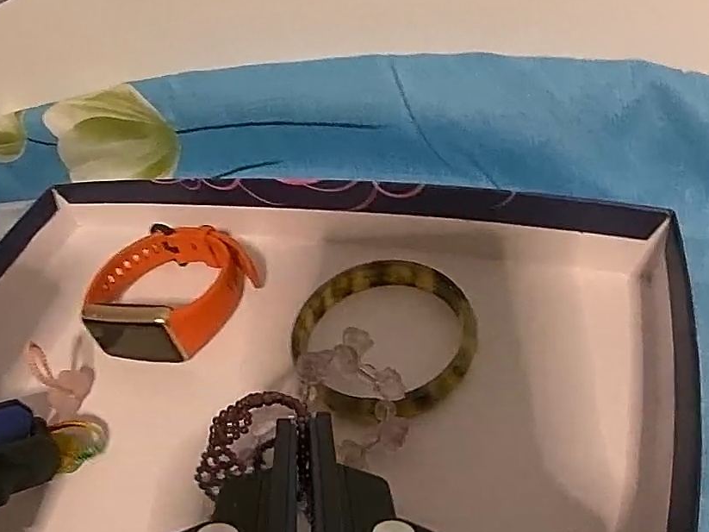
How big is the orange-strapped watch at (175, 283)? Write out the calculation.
Real size ≈ 6.6 cm
Opposite edges: (107, 352), (226, 233)
Size in the image = √((226 − 107)² + (352 − 233)²) = 168 px
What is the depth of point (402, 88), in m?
0.226
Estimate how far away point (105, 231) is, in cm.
26.8
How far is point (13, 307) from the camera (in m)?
0.252
